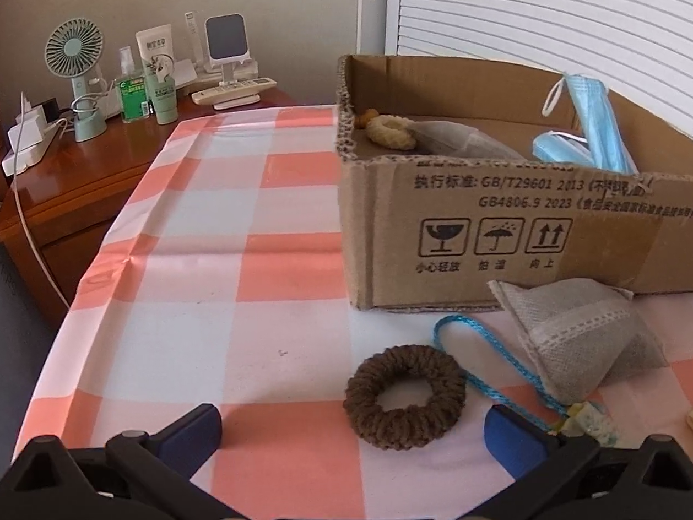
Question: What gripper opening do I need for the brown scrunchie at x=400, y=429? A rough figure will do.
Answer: ~5 centimeters

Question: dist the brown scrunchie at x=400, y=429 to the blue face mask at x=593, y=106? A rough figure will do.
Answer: ~23 centimeters

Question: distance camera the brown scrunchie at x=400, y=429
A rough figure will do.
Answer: ~14 centimeters

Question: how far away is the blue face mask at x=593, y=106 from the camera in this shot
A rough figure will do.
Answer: ~21 centimeters

